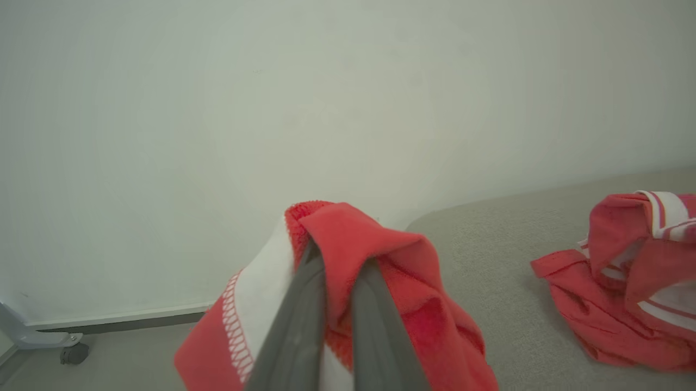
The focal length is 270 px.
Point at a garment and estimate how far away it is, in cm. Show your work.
Location: (622, 283)
Endpoints: (613, 195), (613, 364)
Size in the image = 364 − 195 = 169 px
True size ≈ 13.9 cm
Depth = focal length × true size ÷ size in the image = 270 × 13.9 ÷ 169 = 22.2 cm
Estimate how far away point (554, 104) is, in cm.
53.5
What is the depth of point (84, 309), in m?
0.752
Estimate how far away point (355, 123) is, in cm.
54.4
